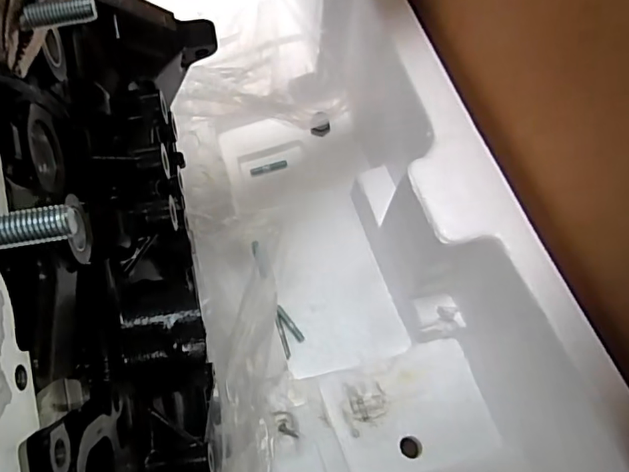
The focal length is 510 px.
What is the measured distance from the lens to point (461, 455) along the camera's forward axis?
1.555 ft

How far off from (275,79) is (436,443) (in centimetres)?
41.9

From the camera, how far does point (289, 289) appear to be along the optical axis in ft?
1.848

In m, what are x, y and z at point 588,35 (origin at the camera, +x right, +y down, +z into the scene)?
(0.153, -0.113, 0.331)

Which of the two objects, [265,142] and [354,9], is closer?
[354,9]

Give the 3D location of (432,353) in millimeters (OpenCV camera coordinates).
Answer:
(112, 117, 520)

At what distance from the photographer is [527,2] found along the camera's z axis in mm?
368

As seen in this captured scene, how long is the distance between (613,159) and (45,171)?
31.8 centimetres

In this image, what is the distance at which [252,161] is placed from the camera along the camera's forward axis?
0.626 meters

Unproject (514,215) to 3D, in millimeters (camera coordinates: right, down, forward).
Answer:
(144, -13, 409)

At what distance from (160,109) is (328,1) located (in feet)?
0.874

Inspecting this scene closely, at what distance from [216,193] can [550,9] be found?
34.2 centimetres

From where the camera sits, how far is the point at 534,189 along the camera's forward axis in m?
0.398

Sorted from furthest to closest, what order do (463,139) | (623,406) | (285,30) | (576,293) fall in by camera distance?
(285,30)
(463,139)
(576,293)
(623,406)

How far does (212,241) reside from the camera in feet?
1.687

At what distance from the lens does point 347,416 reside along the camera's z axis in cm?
48.9

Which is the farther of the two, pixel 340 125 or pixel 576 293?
pixel 340 125

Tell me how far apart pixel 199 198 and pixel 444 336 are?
0.955 ft

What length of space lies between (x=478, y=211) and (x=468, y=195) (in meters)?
0.015

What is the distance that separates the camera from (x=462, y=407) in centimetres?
49.9

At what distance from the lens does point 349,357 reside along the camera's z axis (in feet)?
1.706

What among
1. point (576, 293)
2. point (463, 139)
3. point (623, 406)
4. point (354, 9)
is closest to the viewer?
point (623, 406)

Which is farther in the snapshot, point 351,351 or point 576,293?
point 351,351
